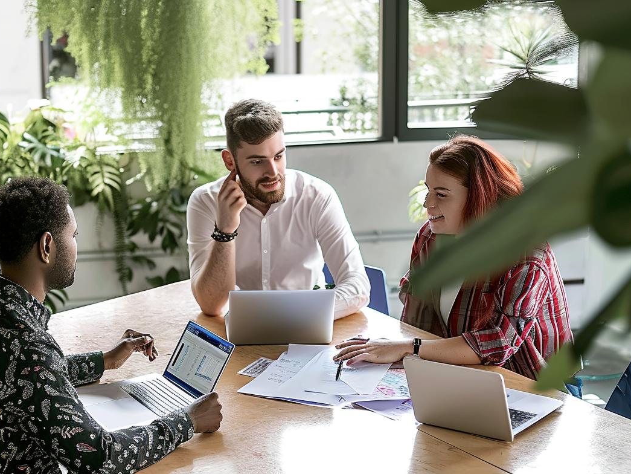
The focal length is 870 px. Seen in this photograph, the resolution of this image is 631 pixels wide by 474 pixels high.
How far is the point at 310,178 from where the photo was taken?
3.44 m

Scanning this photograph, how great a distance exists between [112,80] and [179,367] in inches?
101

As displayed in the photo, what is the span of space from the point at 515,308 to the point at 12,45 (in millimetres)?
3502

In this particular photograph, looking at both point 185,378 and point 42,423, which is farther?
point 185,378

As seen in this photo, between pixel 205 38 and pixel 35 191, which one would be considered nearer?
pixel 35 191

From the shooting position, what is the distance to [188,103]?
4.58m

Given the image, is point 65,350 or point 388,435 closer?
point 388,435

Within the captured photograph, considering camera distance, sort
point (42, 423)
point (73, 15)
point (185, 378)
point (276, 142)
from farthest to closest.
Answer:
point (73, 15)
point (276, 142)
point (185, 378)
point (42, 423)

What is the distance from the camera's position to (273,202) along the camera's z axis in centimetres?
329

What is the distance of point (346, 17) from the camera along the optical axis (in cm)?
526

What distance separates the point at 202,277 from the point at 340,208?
2.32 ft

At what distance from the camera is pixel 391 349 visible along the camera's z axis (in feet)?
8.14

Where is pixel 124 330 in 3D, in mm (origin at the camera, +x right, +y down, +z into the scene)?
(-624, 305, 2797)

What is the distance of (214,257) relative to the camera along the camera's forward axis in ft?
9.96

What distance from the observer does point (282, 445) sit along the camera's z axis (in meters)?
1.93

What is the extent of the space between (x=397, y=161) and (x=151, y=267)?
1606mm

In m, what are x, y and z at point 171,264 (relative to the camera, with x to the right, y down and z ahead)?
(-0.83, 0.16, 4.93)

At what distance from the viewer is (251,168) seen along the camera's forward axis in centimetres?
322

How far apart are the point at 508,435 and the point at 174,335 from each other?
121cm

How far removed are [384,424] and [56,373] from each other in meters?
0.77

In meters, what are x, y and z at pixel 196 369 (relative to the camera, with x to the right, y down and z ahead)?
(-0.31, 0.35, 2.28)

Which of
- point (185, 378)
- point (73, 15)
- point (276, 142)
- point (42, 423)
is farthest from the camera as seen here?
point (73, 15)

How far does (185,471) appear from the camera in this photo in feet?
5.98
